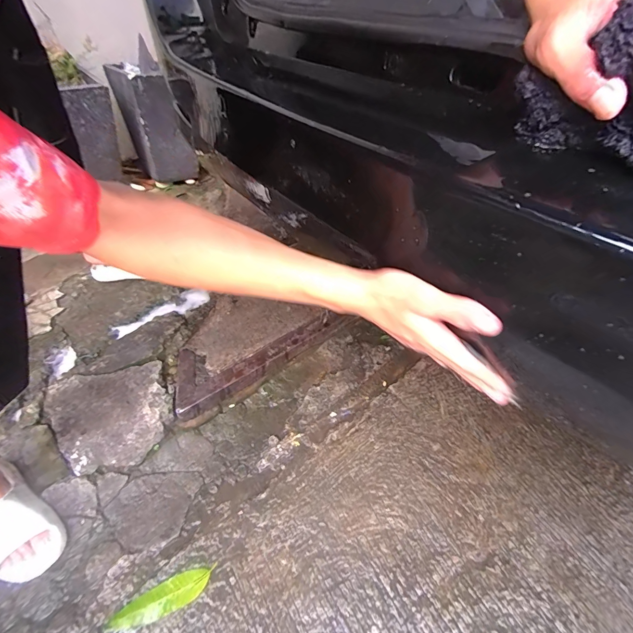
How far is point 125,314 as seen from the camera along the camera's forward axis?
106.9 cm

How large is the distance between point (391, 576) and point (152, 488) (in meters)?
0.568

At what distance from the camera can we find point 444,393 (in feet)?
3.273

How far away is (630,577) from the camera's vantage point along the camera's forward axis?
2.383 feet

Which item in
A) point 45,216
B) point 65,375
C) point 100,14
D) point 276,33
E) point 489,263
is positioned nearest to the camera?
point 45,216

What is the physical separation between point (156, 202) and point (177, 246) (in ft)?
0.134

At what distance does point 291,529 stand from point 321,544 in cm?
7.2

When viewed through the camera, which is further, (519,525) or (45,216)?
(519,525)

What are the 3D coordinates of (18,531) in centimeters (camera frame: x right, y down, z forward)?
(-60.1, 43.6, 69.1)

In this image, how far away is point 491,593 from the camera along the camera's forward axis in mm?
696

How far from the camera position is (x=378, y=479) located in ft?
2.722

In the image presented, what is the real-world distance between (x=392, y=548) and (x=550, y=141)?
80.7 cm

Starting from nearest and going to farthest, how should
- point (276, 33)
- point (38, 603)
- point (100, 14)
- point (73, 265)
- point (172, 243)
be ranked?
point (172, 243) < point (276, 33) < point (38, 603) < point (73, 265) < point (100, 14)

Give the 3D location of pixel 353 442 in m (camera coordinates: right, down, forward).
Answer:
(0.099, 0.333, 0.896)

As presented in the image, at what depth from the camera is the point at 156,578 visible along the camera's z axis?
0.698 meters

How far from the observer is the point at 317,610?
2.214 feet

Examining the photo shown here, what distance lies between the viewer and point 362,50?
15.19 inches

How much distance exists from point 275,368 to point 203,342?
0.216 m

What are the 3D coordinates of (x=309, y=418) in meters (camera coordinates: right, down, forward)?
(-0.019, 0.279, 0.933)

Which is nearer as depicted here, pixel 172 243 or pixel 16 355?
pixel 172 243

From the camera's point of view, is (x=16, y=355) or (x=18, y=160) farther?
(x=16, y=355)

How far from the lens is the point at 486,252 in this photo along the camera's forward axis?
36.2 cm

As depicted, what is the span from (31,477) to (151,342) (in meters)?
0.401
